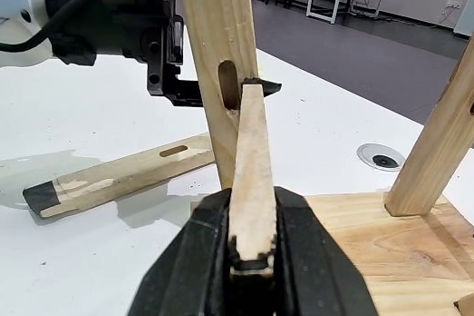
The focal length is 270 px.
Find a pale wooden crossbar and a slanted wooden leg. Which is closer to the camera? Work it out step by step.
Pale wooden crossbar: at (252, 162), depth ≈ 9.2 cm
Slanted wooden leg: at (217, 25), depth ≈ 14.2 cm
Compare the depths: 9.2 < 14.2
Closer to the camera: pale wooden crossbar
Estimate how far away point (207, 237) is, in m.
0.07
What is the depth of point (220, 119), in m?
0.17
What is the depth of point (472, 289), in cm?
19.6
